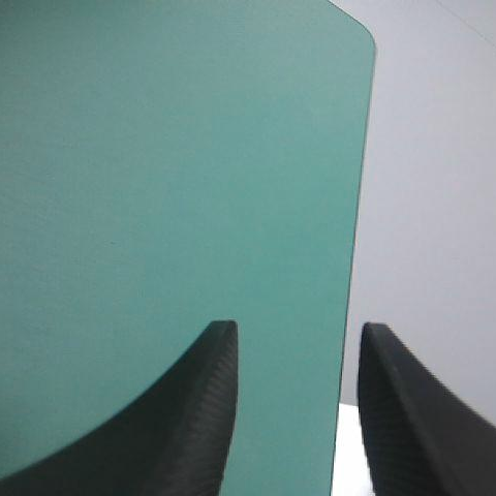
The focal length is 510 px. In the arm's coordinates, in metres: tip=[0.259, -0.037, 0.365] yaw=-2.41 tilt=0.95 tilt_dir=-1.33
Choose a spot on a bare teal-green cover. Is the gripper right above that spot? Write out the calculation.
Bare teal-green cover: pixel (164, 149)
Spot straight below the gripper: (49, 423)
Offset right in the image ≈ 0.048 m
Offset up in the image ≈ 0.228 m
Image right, in the arm's axes = (cos(yaw), sin(yaw)) = (cos(-2.41), sin(-2.41)) = (-0.744, -0.668)
Image up, in the arm's axes = (-sin(yaw), cos(yaw)) = (0.668, -0.744)
Move = offset right * image right + offset up * image up = 0.048 * (-0.744, -0.668) + 0.228 * (0.668, -0.744) = (0.117, -0.202) m
Target = tip + move = (0.259, -0.037) + (0.117, -0.202) = (0.376, -0.239) m
Distance to move = sqrt(0.117^2 + (-0.202)^2) = 0.233 m
Lined up (within 0.02 m)? 0.233 >= 0.02, so no
